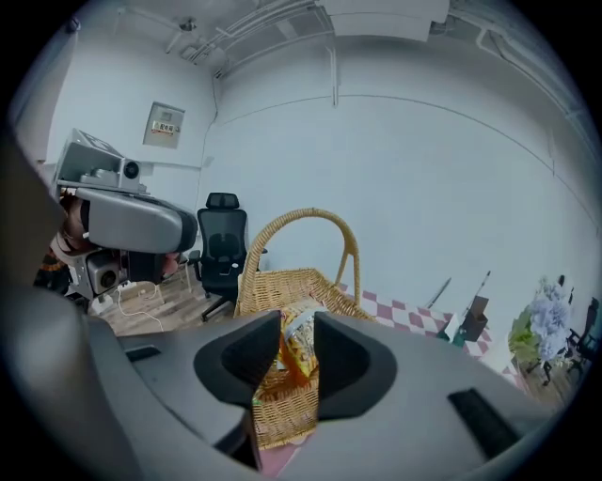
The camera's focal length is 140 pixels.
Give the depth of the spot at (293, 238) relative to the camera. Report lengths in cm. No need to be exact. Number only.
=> 130
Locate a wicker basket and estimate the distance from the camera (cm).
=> (287, 288), 25 cm
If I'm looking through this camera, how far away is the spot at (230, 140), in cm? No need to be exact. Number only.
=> 140
